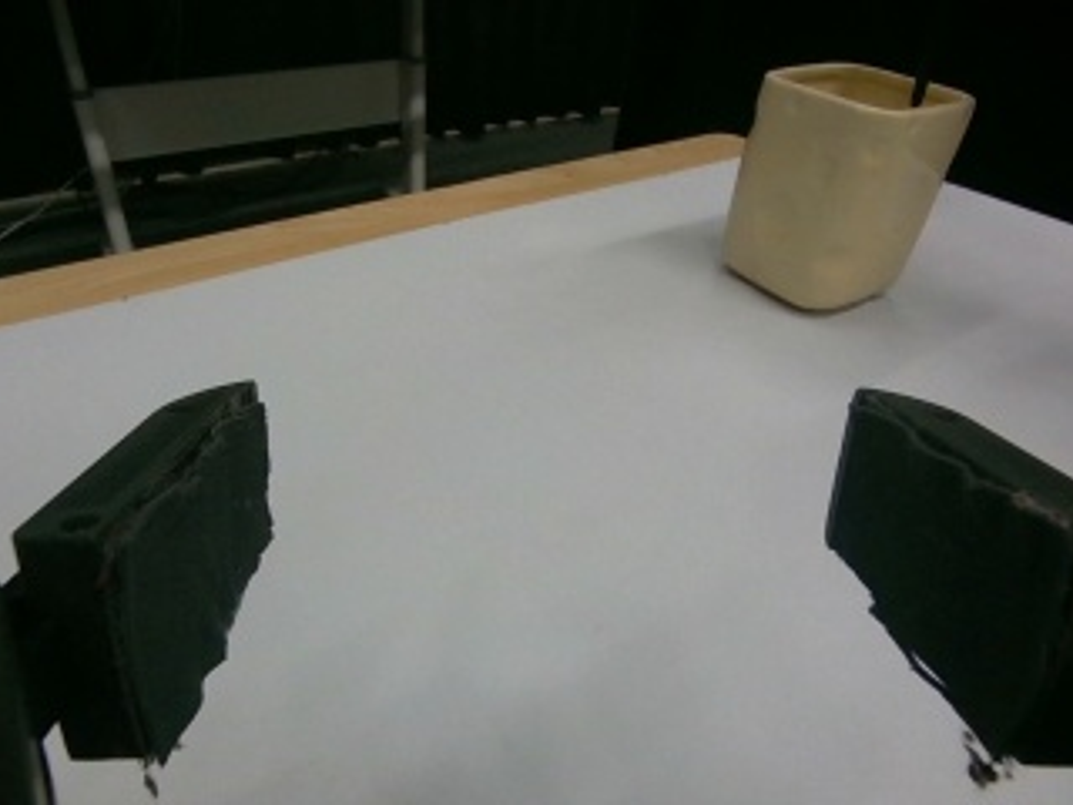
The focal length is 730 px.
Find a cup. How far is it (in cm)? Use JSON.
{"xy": [846, 186], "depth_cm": 35.3}
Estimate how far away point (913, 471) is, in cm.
8.3
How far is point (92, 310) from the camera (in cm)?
36.7
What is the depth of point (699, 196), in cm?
53.5
